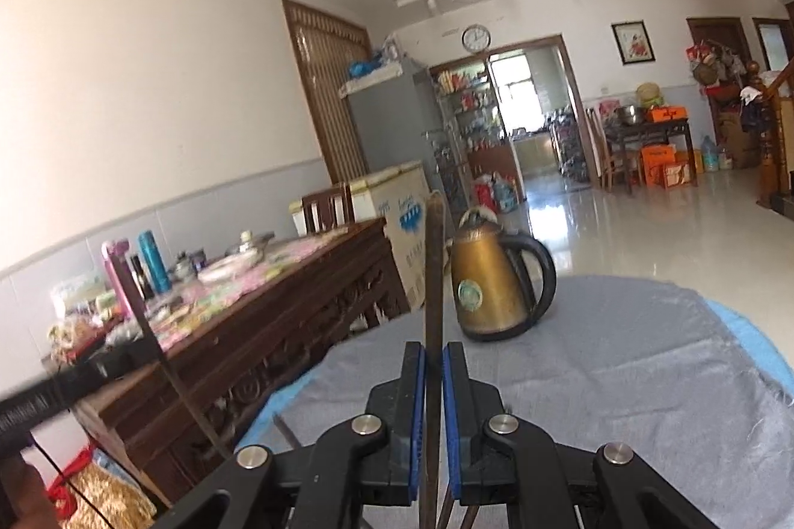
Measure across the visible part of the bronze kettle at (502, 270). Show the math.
Physical size ≈ 21.5 cm
Edges: (473, 338), (519, 233)
Size in the image = √((519 - 473)² + (338 - 233)²) = 115 px
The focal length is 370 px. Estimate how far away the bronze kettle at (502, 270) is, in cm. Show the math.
Distance from the camera = focal length × physical size / size in the image = 370 × 21.5 / 115 = 69.2 cm
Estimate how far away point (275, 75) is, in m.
2.25
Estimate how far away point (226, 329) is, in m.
0.58
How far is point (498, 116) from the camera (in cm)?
454.9
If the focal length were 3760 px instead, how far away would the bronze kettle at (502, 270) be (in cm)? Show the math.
Distance from the camera = focal length × physical size / size in the image = 3760 × 21.5 / 115 = 703.0 cm
